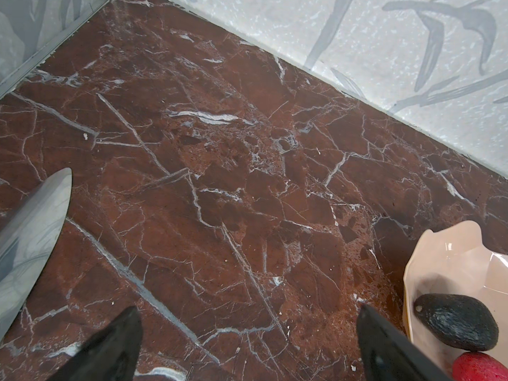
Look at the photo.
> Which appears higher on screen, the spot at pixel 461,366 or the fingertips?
In the picture, the fingertips appear higher than the spot at pixel 461,366.
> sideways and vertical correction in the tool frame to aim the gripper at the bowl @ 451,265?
Go 0.295 meters right and 0.163 meters down.
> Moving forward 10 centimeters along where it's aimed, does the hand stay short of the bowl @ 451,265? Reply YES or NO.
YES
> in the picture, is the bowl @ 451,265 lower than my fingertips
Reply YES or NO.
NO.
